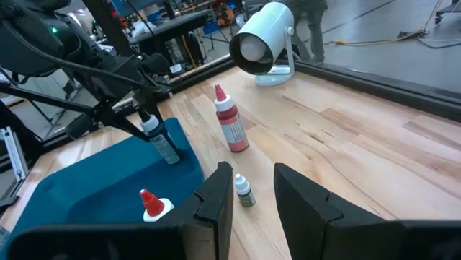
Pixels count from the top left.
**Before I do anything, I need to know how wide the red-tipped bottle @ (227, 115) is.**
about 3.3 cm

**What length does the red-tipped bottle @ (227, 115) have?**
about 11.9 cm

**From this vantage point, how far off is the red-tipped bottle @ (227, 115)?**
about 36.1 cm

